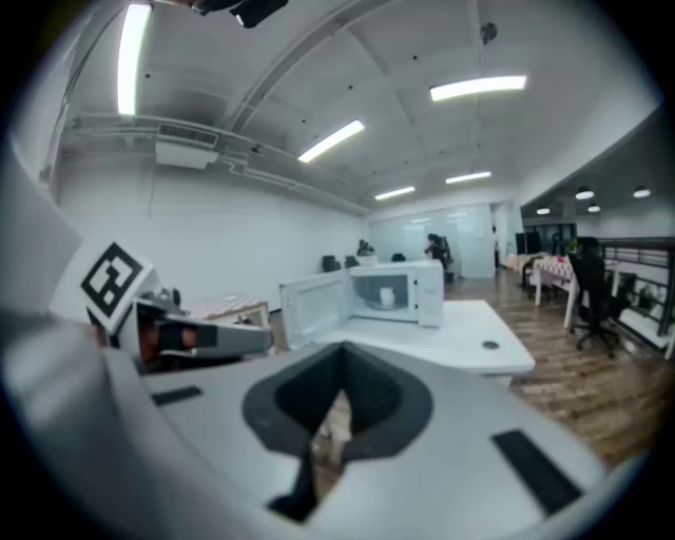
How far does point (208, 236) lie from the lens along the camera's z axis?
7.628 feet

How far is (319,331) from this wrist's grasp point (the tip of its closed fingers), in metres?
0.55

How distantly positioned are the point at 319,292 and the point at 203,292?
2.76m

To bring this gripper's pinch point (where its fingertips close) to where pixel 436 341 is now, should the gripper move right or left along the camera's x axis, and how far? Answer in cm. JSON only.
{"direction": "right", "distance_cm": 33.9}

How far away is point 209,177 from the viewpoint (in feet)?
7.58

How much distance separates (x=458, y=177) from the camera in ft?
11.52

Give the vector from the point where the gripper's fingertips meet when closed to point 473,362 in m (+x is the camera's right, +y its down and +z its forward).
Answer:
(0.378, 0.216, 0.220)

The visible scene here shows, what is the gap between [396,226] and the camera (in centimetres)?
564.5

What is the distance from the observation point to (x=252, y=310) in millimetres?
1260

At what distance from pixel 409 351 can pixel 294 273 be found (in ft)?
11.39

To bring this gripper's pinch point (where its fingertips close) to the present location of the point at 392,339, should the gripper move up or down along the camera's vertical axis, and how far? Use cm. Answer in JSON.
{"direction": "down", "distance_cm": 21.7}

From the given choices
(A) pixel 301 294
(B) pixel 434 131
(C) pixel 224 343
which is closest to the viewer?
(C) pixel 224 343

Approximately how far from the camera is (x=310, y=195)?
169.42 inches

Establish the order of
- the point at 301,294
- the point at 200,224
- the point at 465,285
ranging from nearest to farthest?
1. the point at 301,294
2. the point at 200,224
3. the point at 465,285

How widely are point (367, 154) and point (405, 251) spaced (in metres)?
3.39

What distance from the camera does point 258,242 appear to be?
3080mm

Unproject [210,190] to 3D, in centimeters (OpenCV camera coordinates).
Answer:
(-247.0, -144.4, 235.0)

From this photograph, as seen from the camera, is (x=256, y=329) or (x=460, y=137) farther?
(x=460, y=137)

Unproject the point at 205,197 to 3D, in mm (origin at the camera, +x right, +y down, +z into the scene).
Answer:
(-2499, -1267, 2275)

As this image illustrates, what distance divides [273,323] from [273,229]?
201.4 centimetres

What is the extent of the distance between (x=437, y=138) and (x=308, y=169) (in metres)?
3.37

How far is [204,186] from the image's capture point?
2248 mm

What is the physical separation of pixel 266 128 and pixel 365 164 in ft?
9.47

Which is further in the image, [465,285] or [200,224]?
[465,285]

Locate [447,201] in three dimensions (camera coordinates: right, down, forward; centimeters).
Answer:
(353.2, -212.1, 444.8)

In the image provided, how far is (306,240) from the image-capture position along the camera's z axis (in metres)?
4.04
